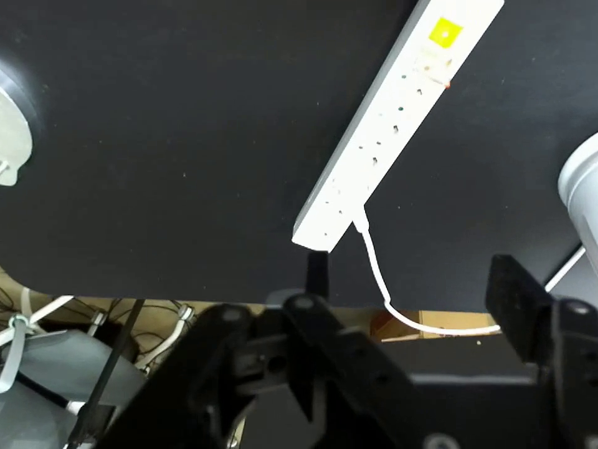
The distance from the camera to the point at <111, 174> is 56.2 centimeters.
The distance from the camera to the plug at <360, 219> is 52.5 centimeters.
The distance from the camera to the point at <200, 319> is 11.6 centimeters.
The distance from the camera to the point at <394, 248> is 58.8 centimeters.
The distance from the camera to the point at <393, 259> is 60.2 centimeters.
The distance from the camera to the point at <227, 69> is 44.2 centimeters.
